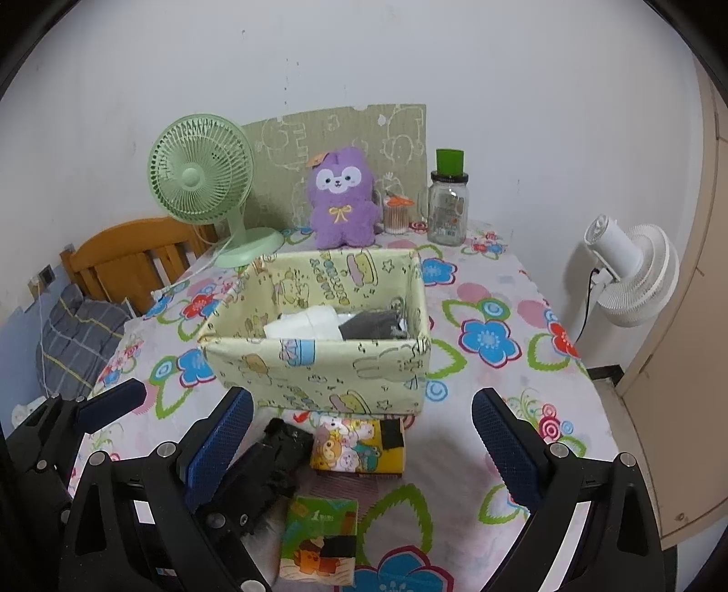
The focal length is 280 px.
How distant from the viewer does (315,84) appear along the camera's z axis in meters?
0.447

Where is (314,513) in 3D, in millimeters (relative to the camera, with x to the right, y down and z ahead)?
(-35, 146, 164)

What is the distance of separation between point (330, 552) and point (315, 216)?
20.72 inches

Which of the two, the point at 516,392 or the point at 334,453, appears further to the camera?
the point at 516,392

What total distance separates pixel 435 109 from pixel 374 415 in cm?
58.7

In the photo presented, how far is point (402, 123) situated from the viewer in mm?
495

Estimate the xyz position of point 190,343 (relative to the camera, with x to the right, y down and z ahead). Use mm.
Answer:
(-253, 46, 356)

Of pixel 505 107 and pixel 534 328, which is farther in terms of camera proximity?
pixel 505 107

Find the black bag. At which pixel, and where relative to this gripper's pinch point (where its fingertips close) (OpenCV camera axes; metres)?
(285, 449), offset (-0.063, 0.074, 0.071)

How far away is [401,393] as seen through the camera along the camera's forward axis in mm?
224

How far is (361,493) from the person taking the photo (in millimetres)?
195

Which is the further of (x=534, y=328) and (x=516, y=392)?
(x=534, y=328)

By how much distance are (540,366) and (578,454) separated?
4.61 inches

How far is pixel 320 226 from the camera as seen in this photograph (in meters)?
0.523

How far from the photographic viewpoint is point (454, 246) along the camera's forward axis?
1.691 feet

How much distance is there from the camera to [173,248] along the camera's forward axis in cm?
67.6

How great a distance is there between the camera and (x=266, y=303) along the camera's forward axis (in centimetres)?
33.5

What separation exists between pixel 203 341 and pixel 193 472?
0.561 feet
